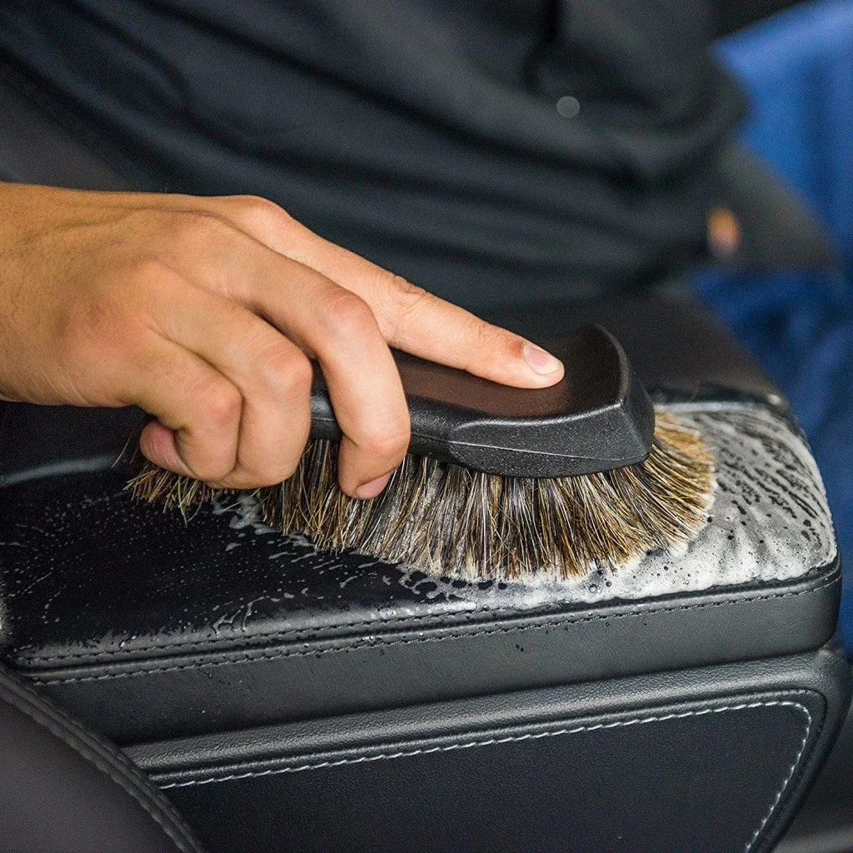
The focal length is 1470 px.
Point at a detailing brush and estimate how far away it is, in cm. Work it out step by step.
Pixel: (499, 475)
Edges: (137, 496), (712, 458)
Size in pixels = √((712 − 137)² + (496 − 458)²) = 576 px
Actual size ≈ 16.5 cm
Depth = focal length × actual size / size in pixels = 1470 × 16.5 / 576 = 42.1 cm
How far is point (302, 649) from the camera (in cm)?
40.4
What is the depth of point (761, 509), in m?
0.430
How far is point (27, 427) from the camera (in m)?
0.477
